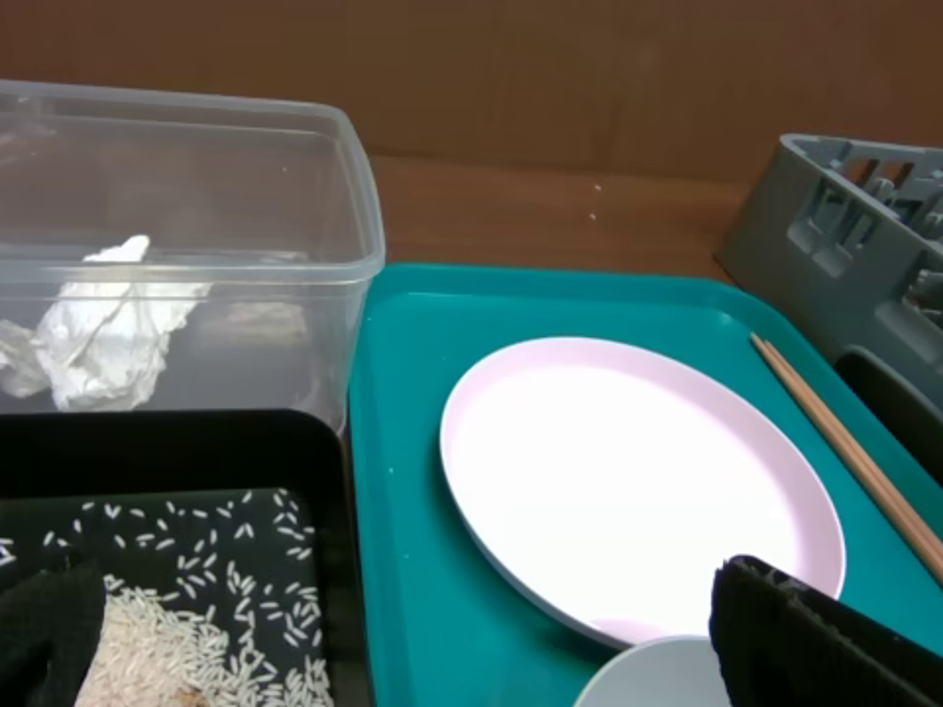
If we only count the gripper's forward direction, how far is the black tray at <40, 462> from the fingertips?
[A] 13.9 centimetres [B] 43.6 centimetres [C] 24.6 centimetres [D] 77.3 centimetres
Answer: A
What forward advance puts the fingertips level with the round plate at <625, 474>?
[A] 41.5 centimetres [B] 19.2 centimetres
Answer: B
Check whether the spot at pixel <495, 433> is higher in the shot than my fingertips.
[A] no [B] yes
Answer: B
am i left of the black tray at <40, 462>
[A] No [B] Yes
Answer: A
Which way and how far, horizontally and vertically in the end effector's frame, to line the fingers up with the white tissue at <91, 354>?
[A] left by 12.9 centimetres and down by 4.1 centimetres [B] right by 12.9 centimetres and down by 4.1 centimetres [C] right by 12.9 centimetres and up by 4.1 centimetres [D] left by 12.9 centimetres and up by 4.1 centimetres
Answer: A
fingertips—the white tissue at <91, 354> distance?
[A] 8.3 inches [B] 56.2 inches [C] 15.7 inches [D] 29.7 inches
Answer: A
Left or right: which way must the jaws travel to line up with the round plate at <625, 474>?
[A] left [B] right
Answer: B
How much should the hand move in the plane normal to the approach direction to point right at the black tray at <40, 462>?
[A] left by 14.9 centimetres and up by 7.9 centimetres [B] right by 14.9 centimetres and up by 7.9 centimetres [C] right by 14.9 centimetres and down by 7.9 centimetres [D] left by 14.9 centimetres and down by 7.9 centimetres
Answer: D
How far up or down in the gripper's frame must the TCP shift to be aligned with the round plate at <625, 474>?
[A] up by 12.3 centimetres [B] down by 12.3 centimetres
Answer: B
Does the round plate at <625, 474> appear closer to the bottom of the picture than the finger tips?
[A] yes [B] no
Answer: B
